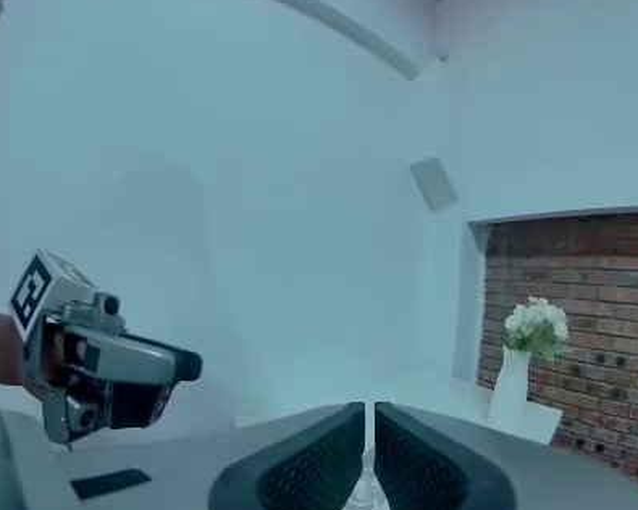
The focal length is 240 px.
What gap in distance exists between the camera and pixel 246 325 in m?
0.639

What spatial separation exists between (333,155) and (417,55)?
738 mm

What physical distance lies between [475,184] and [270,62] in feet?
2.897

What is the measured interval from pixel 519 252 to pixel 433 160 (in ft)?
1.746

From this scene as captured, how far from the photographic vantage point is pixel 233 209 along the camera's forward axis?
0.641 m

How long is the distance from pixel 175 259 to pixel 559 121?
1297mm

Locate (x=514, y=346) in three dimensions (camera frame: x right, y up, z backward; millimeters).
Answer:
(461, -219, -439)

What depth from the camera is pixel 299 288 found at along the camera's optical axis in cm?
71.2

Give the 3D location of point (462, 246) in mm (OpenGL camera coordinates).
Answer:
(577, 43, -873)

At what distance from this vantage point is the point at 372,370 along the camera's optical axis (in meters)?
0.819

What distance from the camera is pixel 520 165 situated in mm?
693

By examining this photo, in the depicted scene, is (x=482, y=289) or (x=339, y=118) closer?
(x=339, y=118)

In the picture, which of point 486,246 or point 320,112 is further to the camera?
point 486,246

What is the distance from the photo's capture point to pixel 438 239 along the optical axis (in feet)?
3.142

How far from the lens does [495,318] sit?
86.3 cm

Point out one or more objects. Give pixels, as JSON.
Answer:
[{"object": "thin slit", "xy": [367, 418]}]

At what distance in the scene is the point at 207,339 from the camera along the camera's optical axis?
592 millimetres
